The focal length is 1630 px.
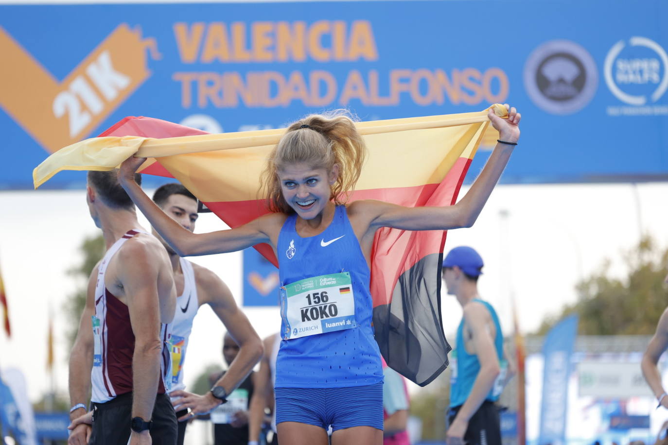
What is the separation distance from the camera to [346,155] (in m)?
6.93

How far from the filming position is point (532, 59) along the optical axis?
19828mm

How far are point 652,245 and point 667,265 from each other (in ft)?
5.19

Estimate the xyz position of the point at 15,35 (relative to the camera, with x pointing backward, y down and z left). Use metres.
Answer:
(-19.98, -2.30, 3.91)

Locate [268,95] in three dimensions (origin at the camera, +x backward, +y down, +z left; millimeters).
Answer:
(-19719, -1535, 793)

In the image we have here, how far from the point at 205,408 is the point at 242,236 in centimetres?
211

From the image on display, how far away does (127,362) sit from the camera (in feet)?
24.0

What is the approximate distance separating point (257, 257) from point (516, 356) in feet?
60.5

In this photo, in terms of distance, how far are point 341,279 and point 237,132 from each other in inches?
47.4

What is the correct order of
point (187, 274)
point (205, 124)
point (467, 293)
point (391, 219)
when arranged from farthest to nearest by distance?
point (205, 124) > point (467, 293) > point (187, 274) > point (391, 219)

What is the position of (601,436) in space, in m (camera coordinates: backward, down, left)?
(-37.91, 4.99, -6.24)

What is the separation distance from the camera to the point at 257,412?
1312 centimetres

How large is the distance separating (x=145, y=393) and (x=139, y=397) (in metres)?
0.03

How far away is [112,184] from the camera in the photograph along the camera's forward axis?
7691 millimetres

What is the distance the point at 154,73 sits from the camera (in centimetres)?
1984

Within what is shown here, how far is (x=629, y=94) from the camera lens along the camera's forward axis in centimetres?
1975

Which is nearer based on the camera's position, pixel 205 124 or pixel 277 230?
pixel 277 230

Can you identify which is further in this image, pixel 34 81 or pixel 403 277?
pixel 34 81

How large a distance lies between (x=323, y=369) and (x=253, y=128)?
44.1ft

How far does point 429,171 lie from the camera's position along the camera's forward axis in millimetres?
7629

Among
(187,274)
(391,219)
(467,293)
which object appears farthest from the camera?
(467,293)

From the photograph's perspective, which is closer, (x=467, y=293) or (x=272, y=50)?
(x=467, y=293)

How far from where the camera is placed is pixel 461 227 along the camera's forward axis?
6855 mm
